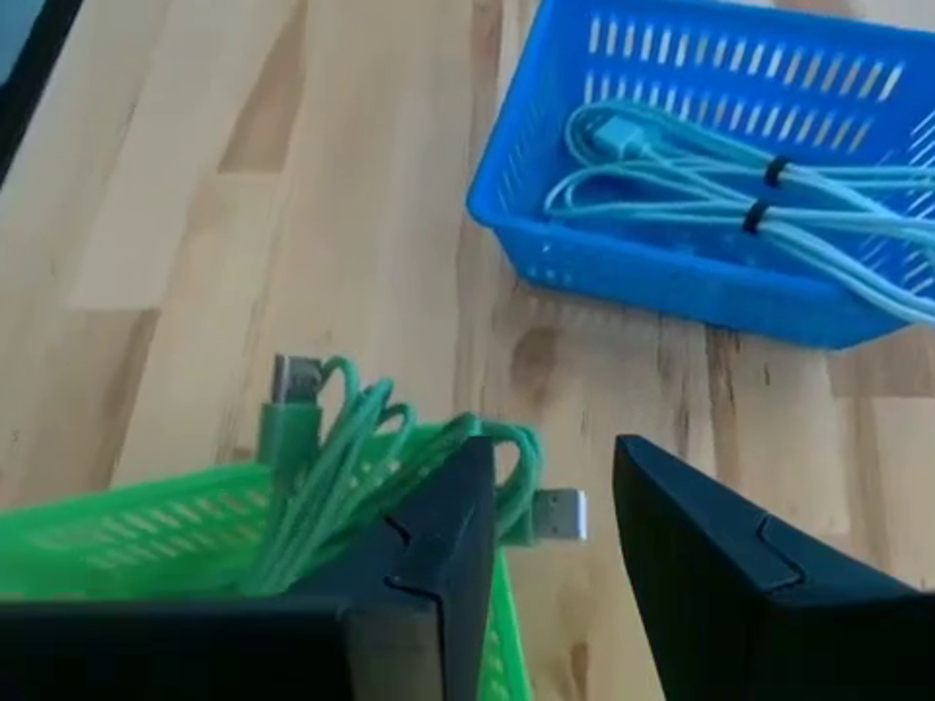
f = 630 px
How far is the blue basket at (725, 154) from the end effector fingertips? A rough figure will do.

18 cm

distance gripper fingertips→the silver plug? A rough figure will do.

4 cm

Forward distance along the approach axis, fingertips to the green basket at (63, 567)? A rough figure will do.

6 cm

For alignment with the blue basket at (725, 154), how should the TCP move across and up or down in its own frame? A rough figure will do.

7 cm right and 4 cm up

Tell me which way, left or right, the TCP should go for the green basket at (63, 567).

Left

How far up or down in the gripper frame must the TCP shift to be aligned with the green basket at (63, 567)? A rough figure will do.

8 cm down

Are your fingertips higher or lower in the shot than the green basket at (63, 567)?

Higher

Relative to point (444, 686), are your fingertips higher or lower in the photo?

Higher

